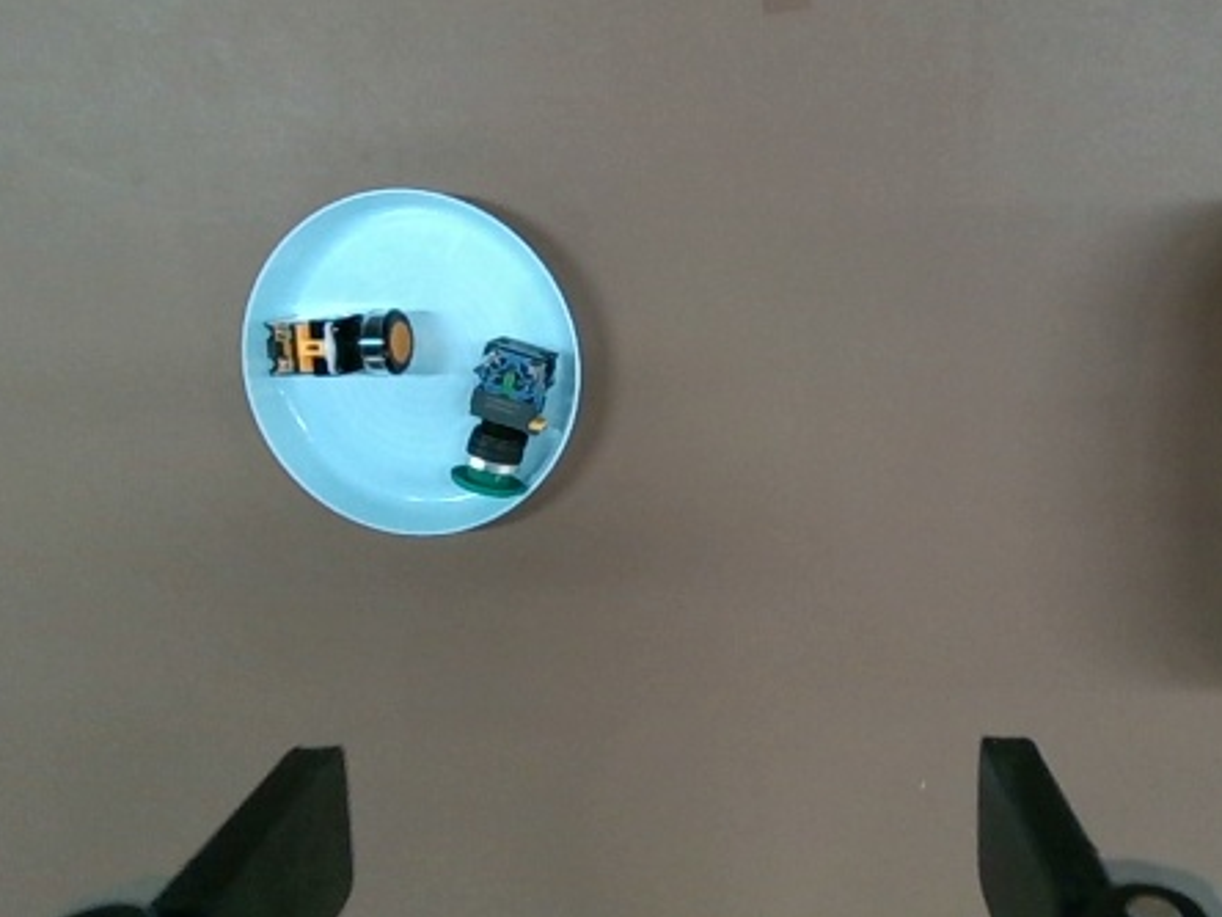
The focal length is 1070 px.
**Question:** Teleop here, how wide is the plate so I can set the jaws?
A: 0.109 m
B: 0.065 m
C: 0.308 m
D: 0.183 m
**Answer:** D

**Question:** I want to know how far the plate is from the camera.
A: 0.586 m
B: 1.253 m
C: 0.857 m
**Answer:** A

